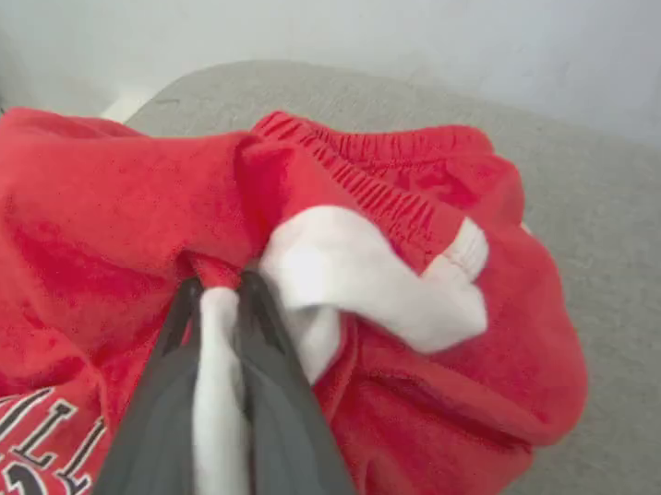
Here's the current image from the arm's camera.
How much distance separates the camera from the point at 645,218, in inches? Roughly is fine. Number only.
8
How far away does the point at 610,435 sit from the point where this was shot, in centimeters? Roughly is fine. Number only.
15
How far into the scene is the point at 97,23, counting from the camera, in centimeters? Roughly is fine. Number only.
48
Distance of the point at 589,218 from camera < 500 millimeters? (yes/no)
yes
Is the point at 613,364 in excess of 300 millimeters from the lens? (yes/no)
no
